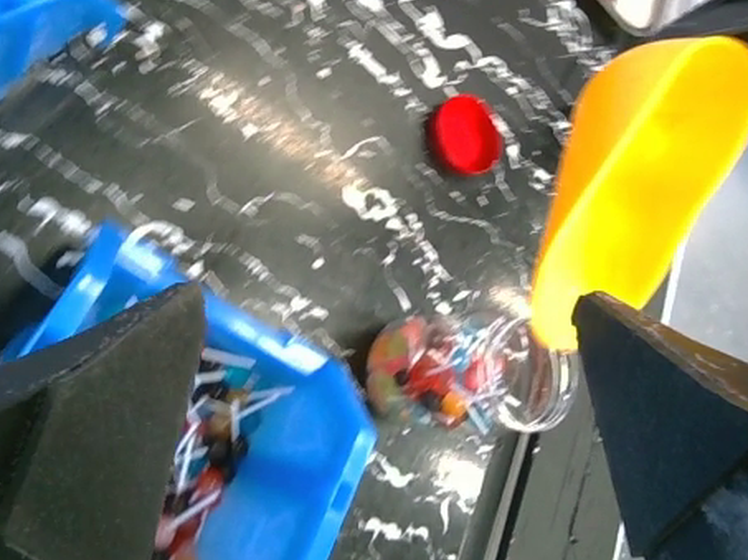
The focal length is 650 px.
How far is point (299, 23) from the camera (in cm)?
45.4
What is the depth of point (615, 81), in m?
0.193
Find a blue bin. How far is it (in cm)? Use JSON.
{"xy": [9, 17], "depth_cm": 24.2}
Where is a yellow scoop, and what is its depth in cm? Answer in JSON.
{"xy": [666, 121], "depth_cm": 21.4}
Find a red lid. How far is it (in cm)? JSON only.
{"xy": [463, 134], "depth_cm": 52.2}
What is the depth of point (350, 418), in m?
0.316
